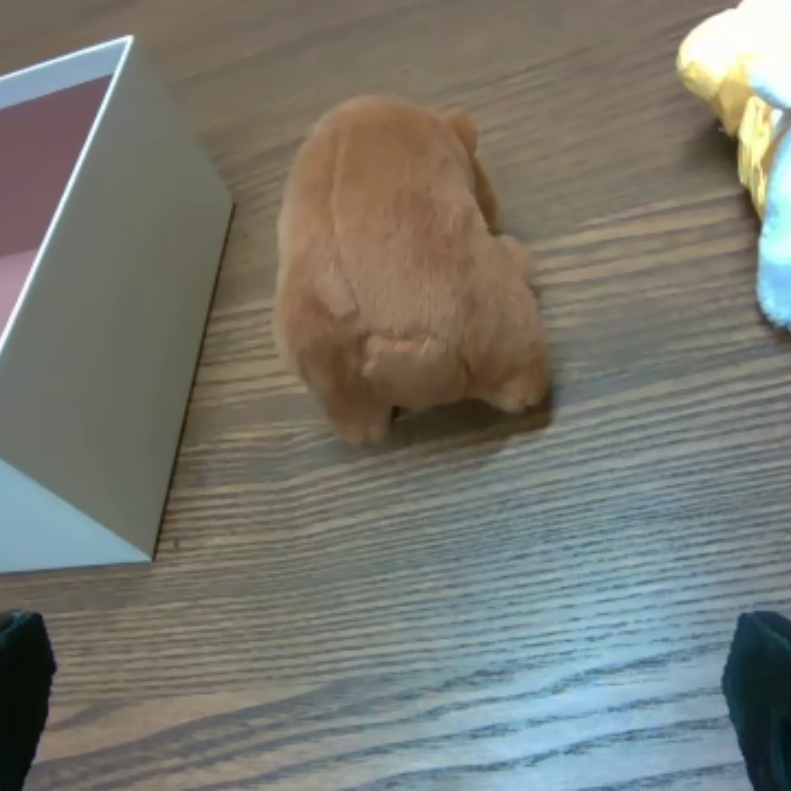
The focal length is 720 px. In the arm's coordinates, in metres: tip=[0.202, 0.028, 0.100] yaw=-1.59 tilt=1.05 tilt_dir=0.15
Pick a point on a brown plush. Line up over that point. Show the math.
Brown plush: at (411, 332)
Where the gripper would land: (503, 764)
Gap right in the image ~ -0.009 m
Gap up in the image ~ 0.106 m
Image right, in the arm's axes = (cos(yaw), sin(yaw)) = (cos(-1.59), sin(-1.59)) = (-0.019, -1.000)
Image up, in the arm's axes = (-sin(yaw), cos(yaw)) = (1.000, -0.019)
Move = gap right * image right + gap up * image up = -0.009 * (-0.019, -1.000) + 0.106 * (1.000, -0.019) = (0.106, 0.007) m
Target = tip + move = (0.202, 0.028) + (0.106, 0.007) = (0.308, 0.035) m
Length of the move = sqrt(0.106**2 + 0.007**2) = 0.106 m
Lined up before the move (within 0.02 m)? 0.106 >= 0.02, so no
